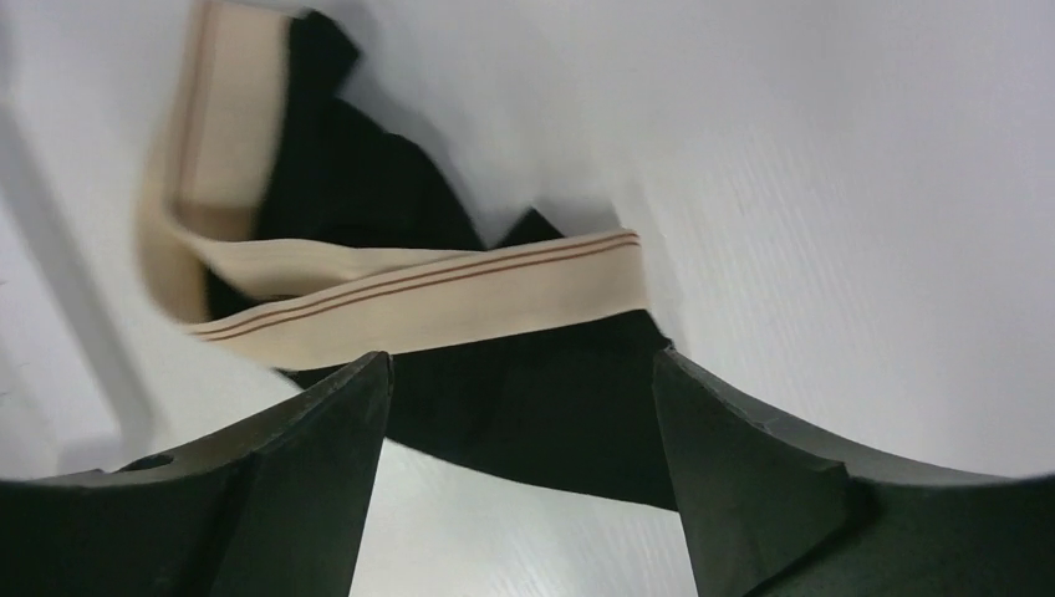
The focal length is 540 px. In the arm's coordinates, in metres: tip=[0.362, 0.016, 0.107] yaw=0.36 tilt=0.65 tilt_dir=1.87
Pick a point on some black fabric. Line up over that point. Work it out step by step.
Black fabric: pixel (525, 407)
Where the gripper would land: (512, 299)
Offset right in the image ~ 0.006 m
Offset up in the image ~ -0.054 m
Image right, in the arm's axes = (cos(yaw), sin(yaw)) = (cos(0.36), sin(0.36)) = (0.936, 0.352)
Image up, in the arm's axes = (-sin(yaw), cos(yaw)) = (-0.352, 0.936)
Move = offset right * image right + offset up * image up = 0.006 * (0.936, 0.352) + (-0.054) * (-0.352, 0.936) = (0.025, -0.048) m
New position = tip + move = (0.362, 0.016) + (0.025, -0.048) = (0.387, -0.032) m
Distance to move = sqrt(0.025**2 + (-0.048)**2) = 0.054 m
Lined up already (within 0.02 m)? 0.054 >= 0.02, so no
